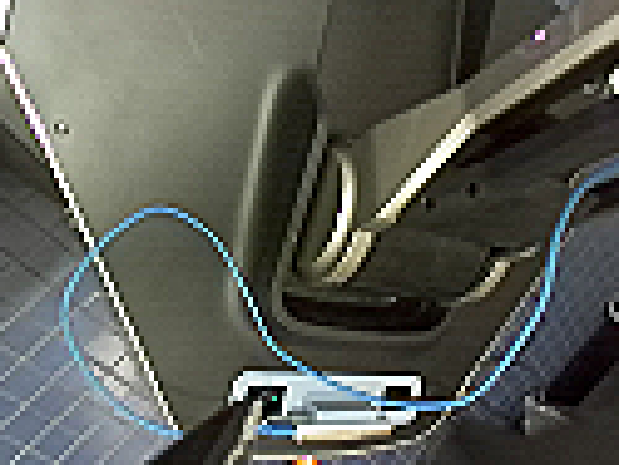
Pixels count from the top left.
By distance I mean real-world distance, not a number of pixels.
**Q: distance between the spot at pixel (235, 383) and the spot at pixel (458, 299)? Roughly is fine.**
214 mm.

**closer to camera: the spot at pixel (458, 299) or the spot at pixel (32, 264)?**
The spot at pixel (458, 299).

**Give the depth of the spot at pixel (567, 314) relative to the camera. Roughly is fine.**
1138 mm.

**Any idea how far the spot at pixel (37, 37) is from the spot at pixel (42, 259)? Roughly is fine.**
380 mm.

